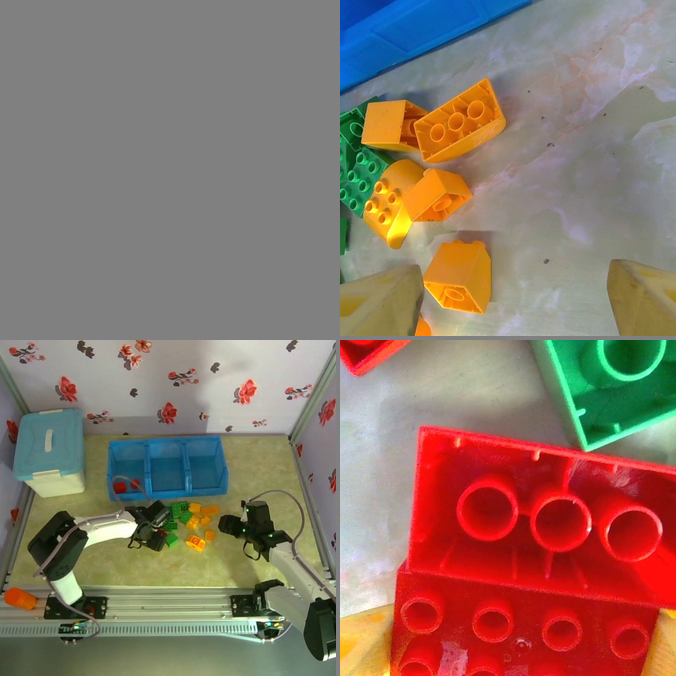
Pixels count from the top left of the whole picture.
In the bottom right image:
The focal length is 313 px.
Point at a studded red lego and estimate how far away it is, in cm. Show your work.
Location: (522, 629)
Opposite edges: (392, 622), (642, 668)
Apparent size = sqrt((642 - 392)^2 + (668 - 622)^2) = 254 px
Actual size ≈ 6.3 cm
Depth = focal length * actual size / apparent size = 313 * 6.3 / 254 = 7.8 cm
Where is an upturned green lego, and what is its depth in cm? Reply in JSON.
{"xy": [641, 367], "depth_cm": 6.4}
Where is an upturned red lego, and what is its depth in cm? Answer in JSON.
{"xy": [561, 526], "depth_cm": 7.7}
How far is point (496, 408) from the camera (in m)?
0.083
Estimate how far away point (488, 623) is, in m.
0.074
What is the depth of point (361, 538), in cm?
9.1
